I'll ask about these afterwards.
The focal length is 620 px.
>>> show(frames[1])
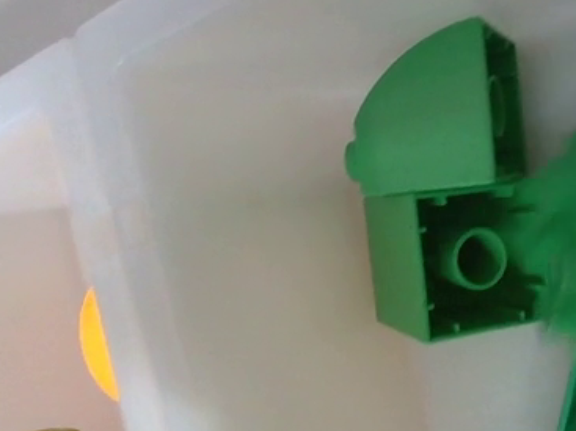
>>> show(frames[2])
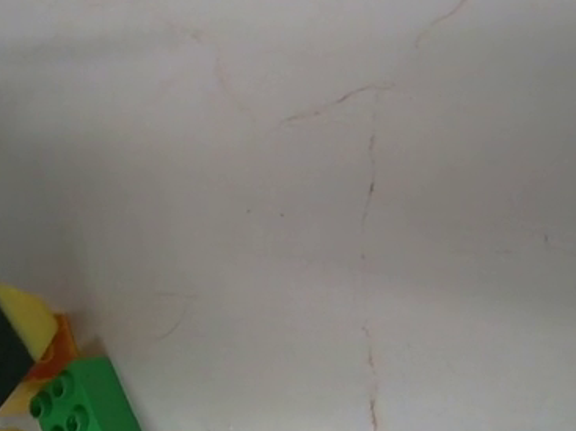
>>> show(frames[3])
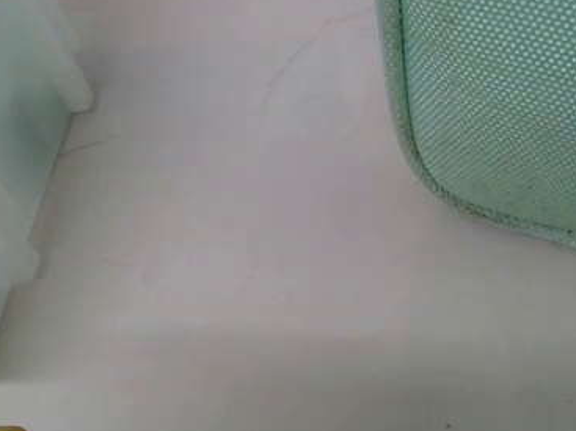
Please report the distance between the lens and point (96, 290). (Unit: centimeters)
Roughly 21 cm
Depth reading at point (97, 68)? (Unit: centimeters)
Roughly 30 cm
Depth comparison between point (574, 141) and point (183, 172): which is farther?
Point (183, 172)
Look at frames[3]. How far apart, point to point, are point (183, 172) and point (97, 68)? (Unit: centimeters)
Roughly 9 cm
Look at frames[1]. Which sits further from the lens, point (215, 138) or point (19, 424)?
Point (19, 424)
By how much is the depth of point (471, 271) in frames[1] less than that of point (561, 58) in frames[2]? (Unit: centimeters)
6 cm
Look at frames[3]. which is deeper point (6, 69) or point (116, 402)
Point (6, 69)
